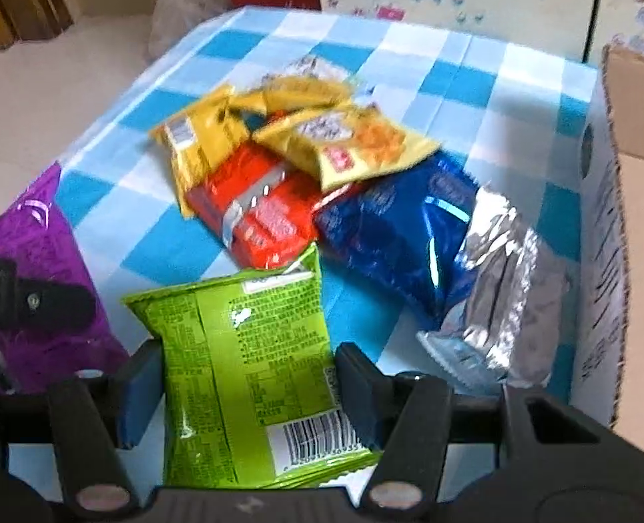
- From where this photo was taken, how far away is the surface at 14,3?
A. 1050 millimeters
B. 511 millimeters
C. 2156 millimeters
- A
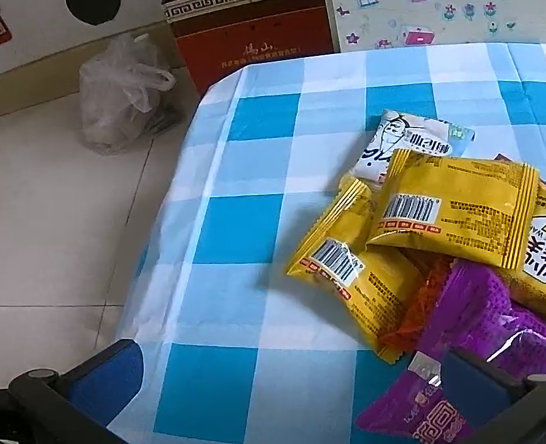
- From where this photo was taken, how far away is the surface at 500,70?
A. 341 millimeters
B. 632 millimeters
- A
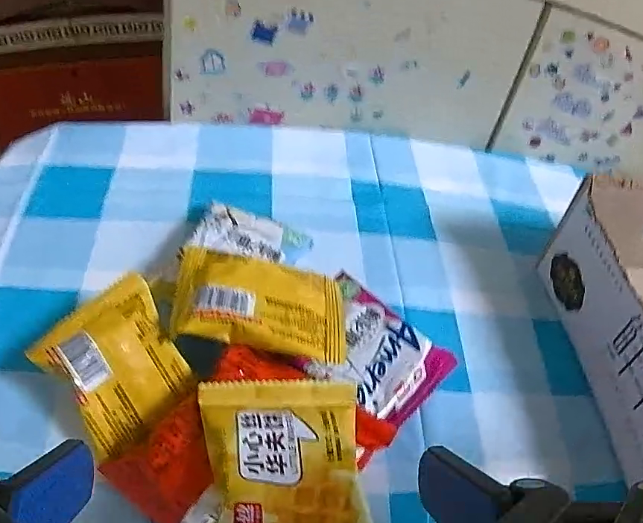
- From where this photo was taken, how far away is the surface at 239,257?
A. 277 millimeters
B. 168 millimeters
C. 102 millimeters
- A
